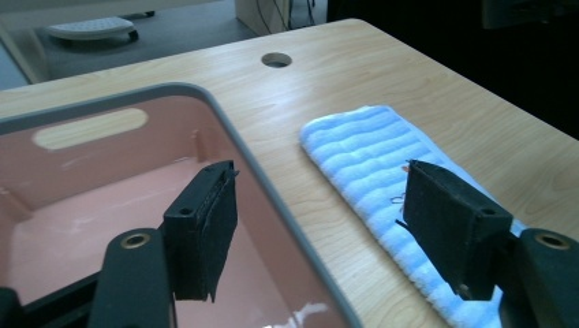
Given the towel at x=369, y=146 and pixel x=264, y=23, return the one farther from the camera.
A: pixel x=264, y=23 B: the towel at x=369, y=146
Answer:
A
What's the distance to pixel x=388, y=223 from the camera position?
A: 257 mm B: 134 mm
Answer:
A
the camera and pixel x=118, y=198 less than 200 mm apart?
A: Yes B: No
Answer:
B
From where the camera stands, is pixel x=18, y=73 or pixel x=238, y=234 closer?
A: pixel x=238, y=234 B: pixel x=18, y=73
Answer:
A
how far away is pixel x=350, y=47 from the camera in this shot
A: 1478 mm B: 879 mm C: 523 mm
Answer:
C
